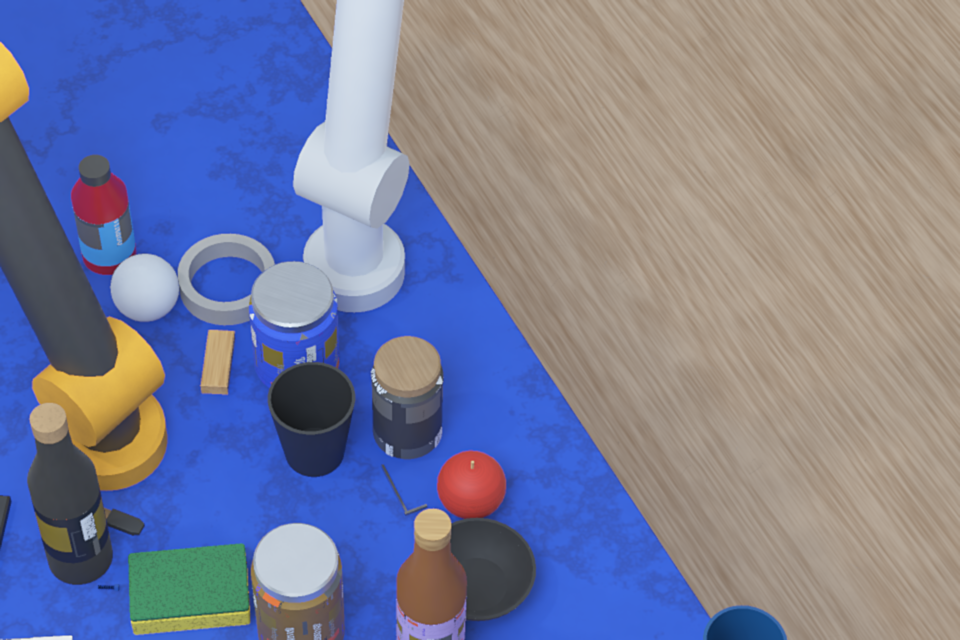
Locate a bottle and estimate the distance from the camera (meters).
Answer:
(67,501), 1.910 meters

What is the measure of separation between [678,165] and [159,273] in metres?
1.232

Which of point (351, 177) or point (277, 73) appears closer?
point (351, 177)

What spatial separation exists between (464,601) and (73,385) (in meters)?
0.404

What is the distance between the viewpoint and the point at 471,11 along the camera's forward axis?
11.122 ft

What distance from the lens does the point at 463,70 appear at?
331.7 cm

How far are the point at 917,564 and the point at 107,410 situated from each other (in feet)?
4.108

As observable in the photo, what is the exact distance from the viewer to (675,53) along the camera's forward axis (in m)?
3.350

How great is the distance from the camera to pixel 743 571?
9.251ft

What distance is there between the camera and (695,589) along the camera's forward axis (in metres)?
2.802

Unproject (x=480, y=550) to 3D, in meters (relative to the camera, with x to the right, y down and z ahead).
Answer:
(0.000, 0.213, 2.046)

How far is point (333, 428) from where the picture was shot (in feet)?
6.629

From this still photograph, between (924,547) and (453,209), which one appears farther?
(453,209)

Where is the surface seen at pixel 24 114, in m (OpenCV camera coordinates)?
(-0.486, -0.219, 2.357)

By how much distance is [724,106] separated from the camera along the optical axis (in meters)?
3.289

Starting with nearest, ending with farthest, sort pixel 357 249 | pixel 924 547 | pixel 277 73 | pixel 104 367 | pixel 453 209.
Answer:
pixel 104 367
pixel 357 249
pixel 277 73
pixel 924 547
pixel 453 209

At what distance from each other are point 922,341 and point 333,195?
4.005 ft

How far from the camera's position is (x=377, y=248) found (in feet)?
7.157
